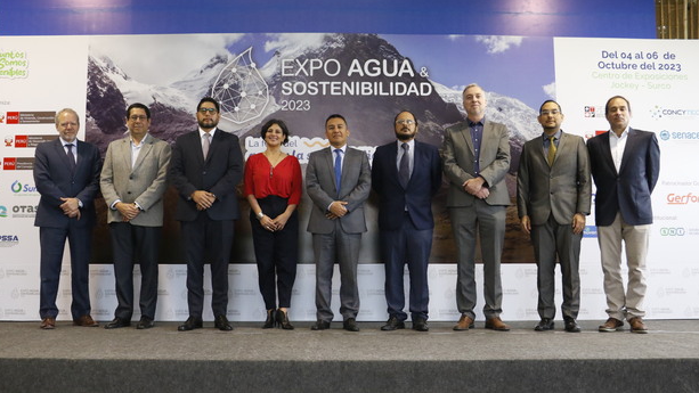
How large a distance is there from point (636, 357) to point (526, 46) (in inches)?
120

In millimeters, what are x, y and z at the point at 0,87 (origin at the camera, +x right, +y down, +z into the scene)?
(-3077, -965, 4739)

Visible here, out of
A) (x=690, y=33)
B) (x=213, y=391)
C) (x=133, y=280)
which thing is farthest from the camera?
(x=690, y=33)

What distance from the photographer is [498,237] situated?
3924 millimetres

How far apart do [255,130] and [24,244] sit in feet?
7.28

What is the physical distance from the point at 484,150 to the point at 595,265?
1644mm

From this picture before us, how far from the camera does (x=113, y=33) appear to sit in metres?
4.90

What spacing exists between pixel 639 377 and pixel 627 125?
2067 mm

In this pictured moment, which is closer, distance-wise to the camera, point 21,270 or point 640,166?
point 640,166

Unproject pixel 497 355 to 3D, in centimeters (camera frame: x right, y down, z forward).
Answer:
(75, 81, 274)

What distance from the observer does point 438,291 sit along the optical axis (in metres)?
4.60

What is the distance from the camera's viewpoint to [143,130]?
13.7 ft

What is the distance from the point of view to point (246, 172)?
13.8 feet

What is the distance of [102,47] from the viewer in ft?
15.7

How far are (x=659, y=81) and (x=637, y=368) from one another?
3.20 m

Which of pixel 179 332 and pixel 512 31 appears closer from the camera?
pixel 179 332

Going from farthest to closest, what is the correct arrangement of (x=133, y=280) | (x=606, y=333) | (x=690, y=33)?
(x=690, y=33) → (x=133, y=280) → (x=606, y=333)

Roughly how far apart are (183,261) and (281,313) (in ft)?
3.71

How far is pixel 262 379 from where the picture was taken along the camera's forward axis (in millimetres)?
2590

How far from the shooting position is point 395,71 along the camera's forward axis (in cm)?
479

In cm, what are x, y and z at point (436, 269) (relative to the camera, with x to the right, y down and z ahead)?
(74, 62, 463)

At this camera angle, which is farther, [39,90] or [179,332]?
[39,90]

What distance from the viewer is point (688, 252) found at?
4728 millimetres
